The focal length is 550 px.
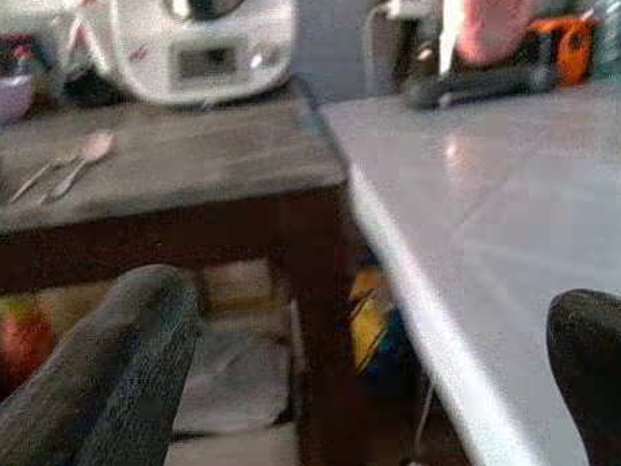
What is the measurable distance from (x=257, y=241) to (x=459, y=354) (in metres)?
0.33

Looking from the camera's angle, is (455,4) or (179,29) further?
(179,29)

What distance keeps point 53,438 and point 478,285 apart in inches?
9.50

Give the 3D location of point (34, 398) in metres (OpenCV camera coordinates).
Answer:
(-0.032, 0.019, 0.064)

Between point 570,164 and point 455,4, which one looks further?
point 455,4

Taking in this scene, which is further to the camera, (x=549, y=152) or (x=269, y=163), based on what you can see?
(x=269, y=163)

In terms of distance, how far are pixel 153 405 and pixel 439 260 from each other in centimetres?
24.3

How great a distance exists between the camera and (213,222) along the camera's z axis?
20.38 inches

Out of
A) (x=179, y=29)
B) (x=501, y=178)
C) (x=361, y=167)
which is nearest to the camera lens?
(x=501, y=178)

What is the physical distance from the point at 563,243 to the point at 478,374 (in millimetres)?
133

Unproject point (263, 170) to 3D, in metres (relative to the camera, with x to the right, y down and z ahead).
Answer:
(-0.044, -0.058, 0.521)

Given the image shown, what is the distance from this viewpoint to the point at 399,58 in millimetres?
1010

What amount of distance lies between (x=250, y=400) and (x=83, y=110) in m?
0.57

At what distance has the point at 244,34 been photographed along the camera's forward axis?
857 mm

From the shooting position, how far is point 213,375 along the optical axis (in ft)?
3.14

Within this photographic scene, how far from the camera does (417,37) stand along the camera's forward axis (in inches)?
36.28

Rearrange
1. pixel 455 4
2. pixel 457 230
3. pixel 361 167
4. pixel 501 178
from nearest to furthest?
pixel 457 230
pixel 501 178
pixel 361 167
pixel 455 4

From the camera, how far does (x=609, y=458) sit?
7.9 centimetres

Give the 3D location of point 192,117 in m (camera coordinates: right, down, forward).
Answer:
(-0.167, -0.163, 0.802)

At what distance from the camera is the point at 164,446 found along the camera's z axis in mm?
86

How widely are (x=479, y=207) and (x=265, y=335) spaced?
73.8 centimetres

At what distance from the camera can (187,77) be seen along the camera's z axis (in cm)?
84.0

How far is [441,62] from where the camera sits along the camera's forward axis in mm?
816
